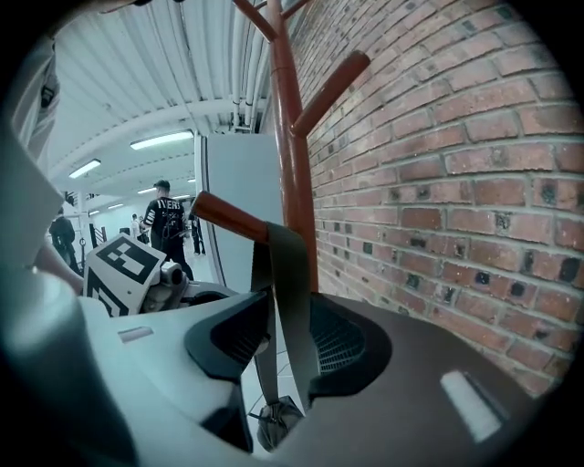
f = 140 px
Camera distance of pixel (x=405, y=198) (cm)?
29 centimetres
Is the strap at (x=291, y=301) or is pixel (x=381, y=158) the farther one from the camera?
Pixel (x=381, y=158)
Pixel (x=233, y=222) or pixel (x=355, y=228), farther from camera?
Pixel (x=355, y=228)
How much deeper does pixel (x=329, y=124) sit in the image than pixel (x=345, y=120) (cm)?
9 centimetres
Report the depth value at pixel (x=268, y=197). (in cm)
70 centimetres
